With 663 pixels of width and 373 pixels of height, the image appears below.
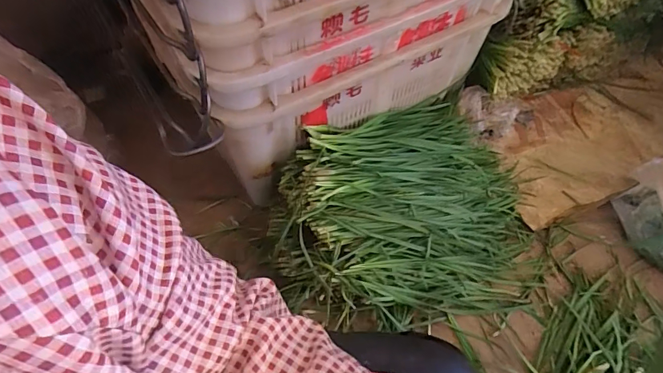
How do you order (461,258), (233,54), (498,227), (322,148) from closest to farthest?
(233,54)
(322,148)
(461,258)
(498,227)

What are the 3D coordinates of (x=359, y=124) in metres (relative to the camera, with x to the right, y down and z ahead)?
(0.057, -0.128, 0.836)

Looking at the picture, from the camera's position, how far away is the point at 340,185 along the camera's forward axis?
0.742 m

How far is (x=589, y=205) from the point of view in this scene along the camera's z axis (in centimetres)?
99.2

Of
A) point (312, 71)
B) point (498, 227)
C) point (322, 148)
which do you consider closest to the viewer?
point (312, 71)

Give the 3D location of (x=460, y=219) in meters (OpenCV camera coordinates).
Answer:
(0.275, 0.071, 0.870)

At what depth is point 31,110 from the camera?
0.554ft

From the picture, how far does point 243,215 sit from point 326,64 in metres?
0.425

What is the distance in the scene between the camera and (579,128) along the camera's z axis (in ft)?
3.851

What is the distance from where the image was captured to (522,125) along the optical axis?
107.9cm

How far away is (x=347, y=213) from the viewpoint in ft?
2.527

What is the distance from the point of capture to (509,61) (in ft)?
3.034

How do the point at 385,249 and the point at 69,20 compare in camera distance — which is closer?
the point at 385,249

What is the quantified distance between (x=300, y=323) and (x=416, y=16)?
0.570 meters

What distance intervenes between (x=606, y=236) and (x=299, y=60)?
32.70 inches

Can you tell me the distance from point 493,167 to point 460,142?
0.125 metres

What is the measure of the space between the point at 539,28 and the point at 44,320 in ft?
3.420

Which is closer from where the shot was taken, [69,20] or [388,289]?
[388,289]

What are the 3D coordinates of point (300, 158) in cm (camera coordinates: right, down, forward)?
(-5.9, -5.3, 79.0)

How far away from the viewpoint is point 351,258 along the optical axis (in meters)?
0.769

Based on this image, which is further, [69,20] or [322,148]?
[69,20]

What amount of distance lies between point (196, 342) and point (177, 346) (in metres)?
0.014

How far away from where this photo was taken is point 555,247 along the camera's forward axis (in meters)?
0.939
